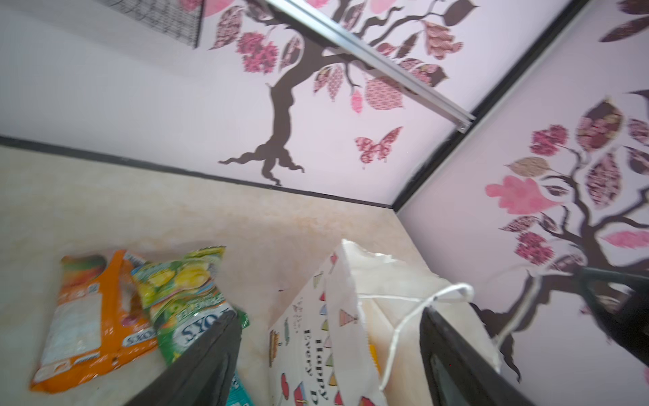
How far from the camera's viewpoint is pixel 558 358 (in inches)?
22.80

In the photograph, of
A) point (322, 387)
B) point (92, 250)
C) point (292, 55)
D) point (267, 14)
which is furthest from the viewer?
point (292, 55)

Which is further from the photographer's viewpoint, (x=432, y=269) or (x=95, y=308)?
(x=432, y=269)

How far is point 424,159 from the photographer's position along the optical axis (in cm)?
91.4

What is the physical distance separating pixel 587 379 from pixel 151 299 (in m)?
0.919

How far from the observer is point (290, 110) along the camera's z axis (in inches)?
23.40

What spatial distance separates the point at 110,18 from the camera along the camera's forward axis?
37.2 cm

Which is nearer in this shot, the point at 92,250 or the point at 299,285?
the point at 92,250

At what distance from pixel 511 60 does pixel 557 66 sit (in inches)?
4.51

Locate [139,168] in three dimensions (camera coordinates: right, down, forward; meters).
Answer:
(-0.430, -0.076, 0.530)

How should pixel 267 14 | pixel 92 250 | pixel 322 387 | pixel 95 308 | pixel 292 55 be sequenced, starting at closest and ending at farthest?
pixel 322 387
pixel 95 308
pixel 92 250
pixel 267 14
pixel 292 55

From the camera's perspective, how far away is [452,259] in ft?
2.676

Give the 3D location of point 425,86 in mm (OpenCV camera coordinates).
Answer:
(280, -301, 610)

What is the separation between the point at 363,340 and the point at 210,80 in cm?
53.6

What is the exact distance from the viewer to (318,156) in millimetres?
730

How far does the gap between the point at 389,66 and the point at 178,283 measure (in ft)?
1.971

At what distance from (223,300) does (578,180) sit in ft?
2.825

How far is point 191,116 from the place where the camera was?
519 millimetres

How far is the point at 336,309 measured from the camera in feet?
0.811

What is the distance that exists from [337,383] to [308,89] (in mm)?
555

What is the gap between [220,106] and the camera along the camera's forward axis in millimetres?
527

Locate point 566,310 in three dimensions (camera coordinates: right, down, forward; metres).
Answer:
(0.608, 0.253, 0.572)
